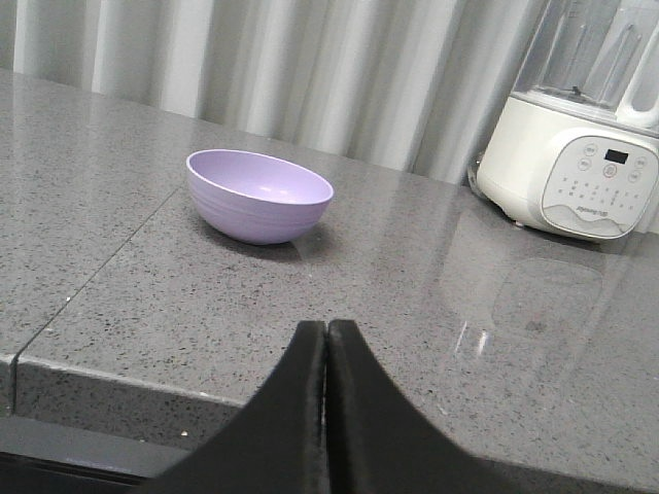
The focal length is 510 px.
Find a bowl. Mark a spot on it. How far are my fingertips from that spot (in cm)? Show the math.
Where the fingertips would meet: at (330, 360), depth ≈ 12.0 cm
Bowl: at (275, 213), depth ≈ 42.0 cm
Forward = object depth - fingertip depth = 42.0 - 12.0 = 30.0 cm
Right of the fingertips ≈ -4.5 cm
Down from the fingertips ≈ -4.6 cm
Distance = √(forward² + right² + down²) = √(30.0² + (-4.5)² + (-4.6)²) = 30.7 cm
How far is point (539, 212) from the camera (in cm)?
71.2
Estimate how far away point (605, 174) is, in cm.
68.3
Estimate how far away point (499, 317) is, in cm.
46.5
